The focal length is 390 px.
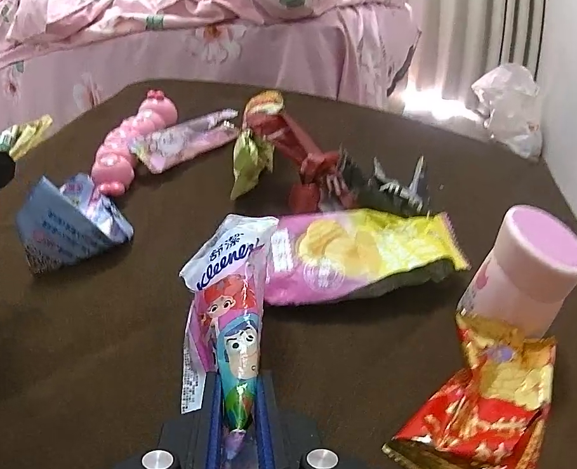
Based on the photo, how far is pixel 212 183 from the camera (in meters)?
0.281

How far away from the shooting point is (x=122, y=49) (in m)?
0.607

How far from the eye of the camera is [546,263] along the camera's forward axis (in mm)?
145

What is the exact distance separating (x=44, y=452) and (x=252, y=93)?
0.431m

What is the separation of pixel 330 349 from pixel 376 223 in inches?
3.49

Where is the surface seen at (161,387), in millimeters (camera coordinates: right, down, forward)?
(-53, 64, 150)

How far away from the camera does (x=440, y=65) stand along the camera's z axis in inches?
78.65

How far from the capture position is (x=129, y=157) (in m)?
0.273

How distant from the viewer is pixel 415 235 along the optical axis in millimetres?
225

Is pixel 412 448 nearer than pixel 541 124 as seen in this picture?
Yes

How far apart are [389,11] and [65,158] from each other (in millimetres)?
935

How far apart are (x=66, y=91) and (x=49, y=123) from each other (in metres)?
0.446

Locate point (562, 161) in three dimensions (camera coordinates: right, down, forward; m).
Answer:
(1.117, -0.333, 1.296)

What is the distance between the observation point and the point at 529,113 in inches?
58.63

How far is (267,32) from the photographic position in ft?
1.701

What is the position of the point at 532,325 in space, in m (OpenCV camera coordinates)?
(0.121, 0.039, 0.161)

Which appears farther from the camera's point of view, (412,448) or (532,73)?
(532,73)

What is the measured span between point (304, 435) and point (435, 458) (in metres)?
0.080

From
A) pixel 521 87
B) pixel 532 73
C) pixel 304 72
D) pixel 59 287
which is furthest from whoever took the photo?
pixel 532 73

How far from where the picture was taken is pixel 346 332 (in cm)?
18.5

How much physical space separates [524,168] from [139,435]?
0.458 metres

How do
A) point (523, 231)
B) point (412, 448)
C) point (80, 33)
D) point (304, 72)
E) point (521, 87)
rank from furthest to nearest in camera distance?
point (521, 87), point (80, 33), point (304, 72), point (523, 231), point (412, 448)

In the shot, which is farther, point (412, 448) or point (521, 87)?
point (521, 87)
